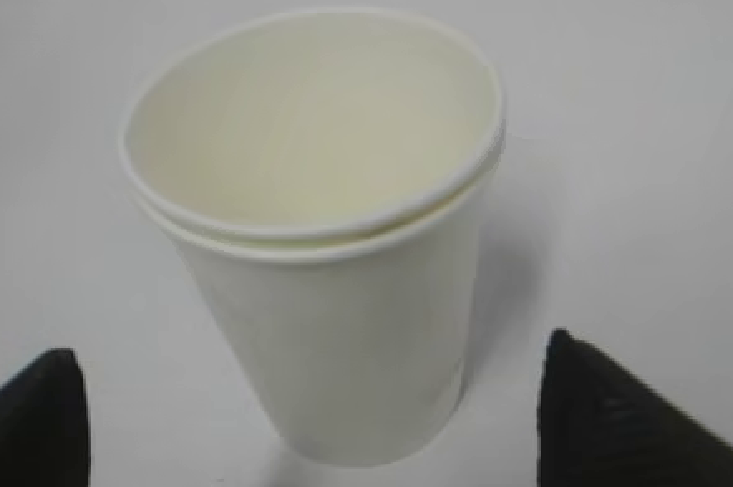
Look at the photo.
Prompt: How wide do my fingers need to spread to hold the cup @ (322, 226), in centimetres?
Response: 6.7

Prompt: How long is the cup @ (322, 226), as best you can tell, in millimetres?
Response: 94

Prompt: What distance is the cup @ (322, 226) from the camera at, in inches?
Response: 5.2

